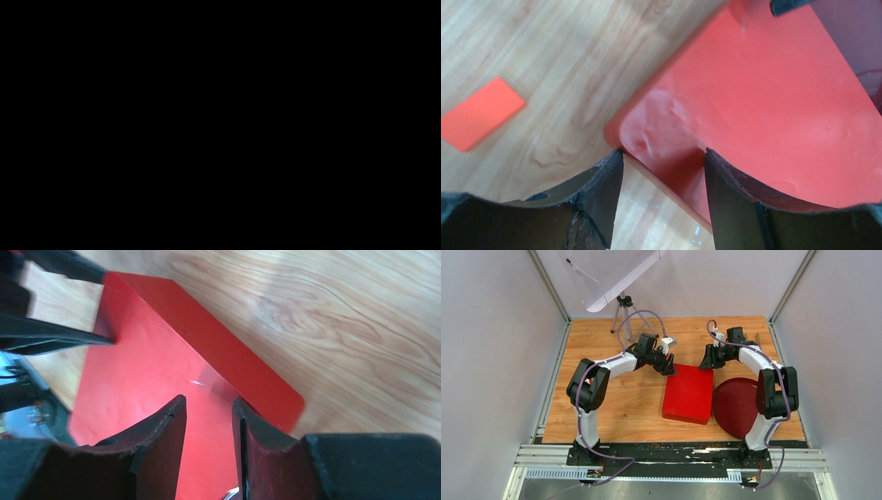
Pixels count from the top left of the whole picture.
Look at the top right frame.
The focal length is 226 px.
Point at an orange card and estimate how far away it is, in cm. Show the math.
Position in the image: (480, 112)
Edge pixels: (467, 98), (493, 131)
Size in pixels = sqrt((493 - 467)^2 + (131 - 98)^2) = 42 px
True size ≈ 2.6 cm
Depth = focal length * true size / size in pixels = 226 * 2.6 / 42 = 14.0 cm
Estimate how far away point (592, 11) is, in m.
0.190
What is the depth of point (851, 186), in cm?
20.8
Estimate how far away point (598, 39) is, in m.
0.191
